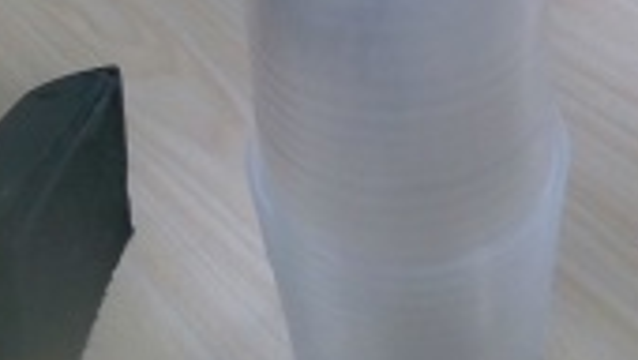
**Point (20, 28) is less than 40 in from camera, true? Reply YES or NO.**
YES

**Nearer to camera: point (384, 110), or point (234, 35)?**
Point (384, 110)

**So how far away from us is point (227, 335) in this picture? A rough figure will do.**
11 in

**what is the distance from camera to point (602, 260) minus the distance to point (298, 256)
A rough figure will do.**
4 in

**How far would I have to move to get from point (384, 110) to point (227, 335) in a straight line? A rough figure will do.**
6 in

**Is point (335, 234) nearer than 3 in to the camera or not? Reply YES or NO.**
NO

